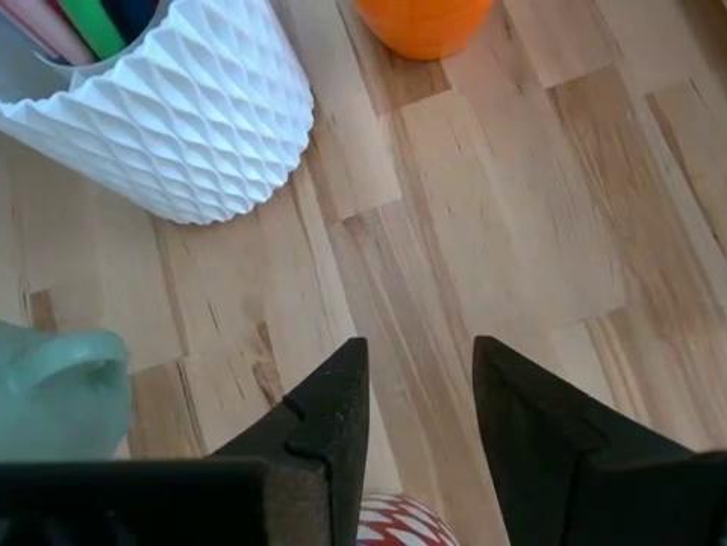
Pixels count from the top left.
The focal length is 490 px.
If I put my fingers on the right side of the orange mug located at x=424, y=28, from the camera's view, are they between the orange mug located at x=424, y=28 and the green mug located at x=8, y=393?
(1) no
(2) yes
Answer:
1
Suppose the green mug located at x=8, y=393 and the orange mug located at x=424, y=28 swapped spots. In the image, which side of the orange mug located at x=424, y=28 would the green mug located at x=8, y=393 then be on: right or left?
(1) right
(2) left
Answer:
1
